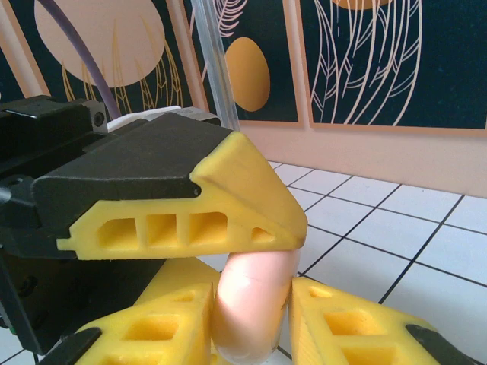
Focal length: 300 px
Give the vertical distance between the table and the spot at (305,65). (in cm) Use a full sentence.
Relative to the table, the height of the spot at (305,65) is 23.2 cm.

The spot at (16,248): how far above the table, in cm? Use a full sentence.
Measured up from the table, the spot at (16,248) is at 24.9 cm.

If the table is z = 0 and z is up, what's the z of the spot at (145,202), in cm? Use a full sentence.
Relative to the table, the height of the spot at (145,202) is 25.4 cm.

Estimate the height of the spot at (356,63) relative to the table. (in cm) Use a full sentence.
The spot at (356,63) is 22.3 cm above the table.

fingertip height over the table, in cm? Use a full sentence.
The fingertips are 21.4 cm off the table.

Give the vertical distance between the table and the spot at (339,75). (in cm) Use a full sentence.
Relative to the table, the height of the spot at (339,75) is 20.6 cm.

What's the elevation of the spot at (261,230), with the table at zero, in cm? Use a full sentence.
Relative to the table, the height of the spot at (261,230) is 23.7 cm.

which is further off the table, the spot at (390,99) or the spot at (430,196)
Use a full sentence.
Of the spot at (390,99) and the spot at (430,196), the spot at (390,99) is higher.

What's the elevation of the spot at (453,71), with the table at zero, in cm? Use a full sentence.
The spot at (453,71) is 19.6 cm above the table.

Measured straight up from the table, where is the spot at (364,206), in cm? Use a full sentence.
The spot at (364,206) is 0.0 cm above the table.

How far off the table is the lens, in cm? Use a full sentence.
The lens's height over the table is 28.2 cm.

